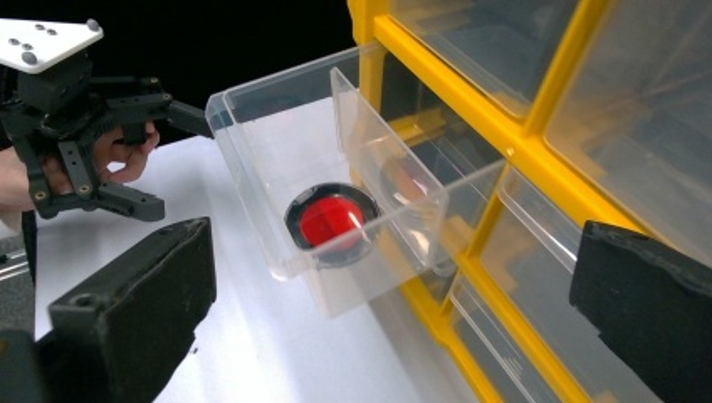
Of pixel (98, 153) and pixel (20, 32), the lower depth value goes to pixel (20, 32).
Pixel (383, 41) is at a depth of 21.2cm.
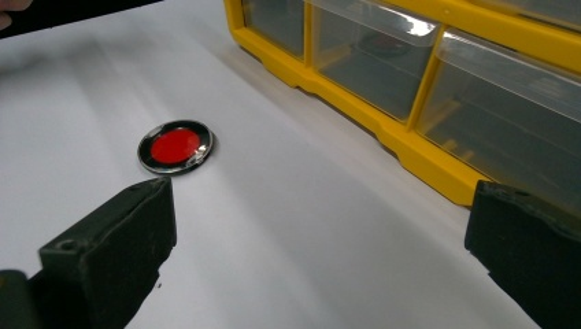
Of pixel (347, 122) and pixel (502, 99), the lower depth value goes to pixel (502, 99).
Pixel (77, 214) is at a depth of 21.6cm.
